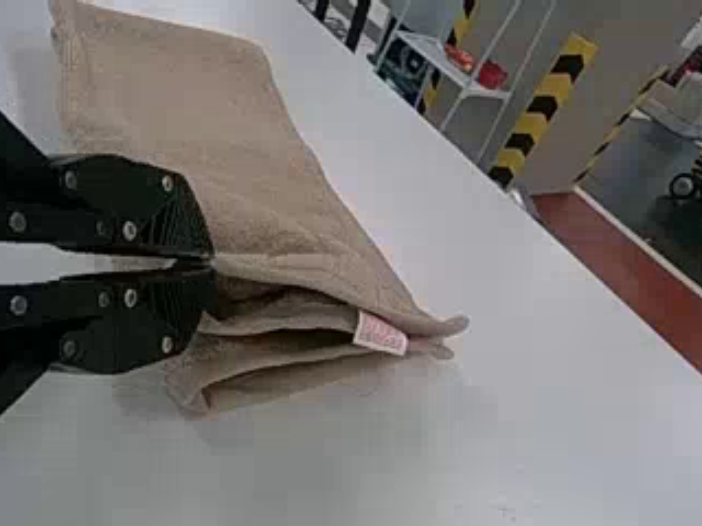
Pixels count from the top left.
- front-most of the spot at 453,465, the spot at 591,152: The spot at 453,465.
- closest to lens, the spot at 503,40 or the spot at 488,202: The spot at 488,202.
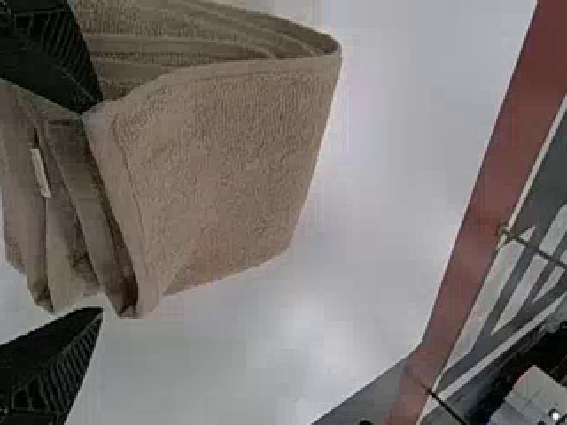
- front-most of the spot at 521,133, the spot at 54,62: The spot at 54,62.
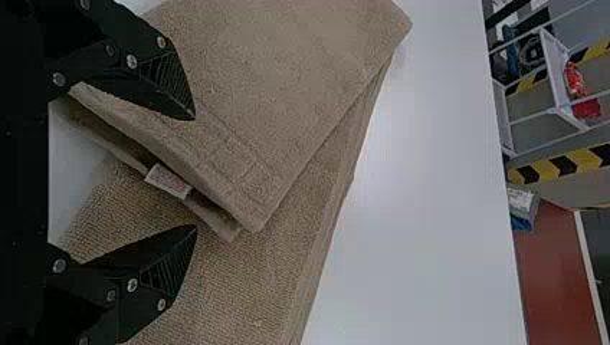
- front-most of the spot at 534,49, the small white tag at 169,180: The small white tag at 169,180.
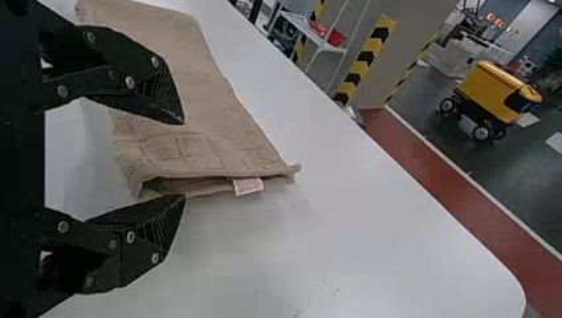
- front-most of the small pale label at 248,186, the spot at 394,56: The small pale label at 248,186.
